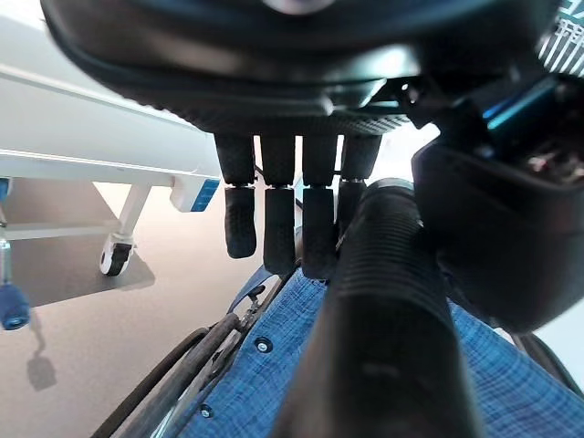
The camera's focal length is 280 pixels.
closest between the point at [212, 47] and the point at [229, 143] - the point at [212, 47]
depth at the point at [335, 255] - 121 millimeters
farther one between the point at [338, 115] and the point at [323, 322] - the point at [338, 115]
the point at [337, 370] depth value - 49 millimeters
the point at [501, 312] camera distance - 63 millimeters
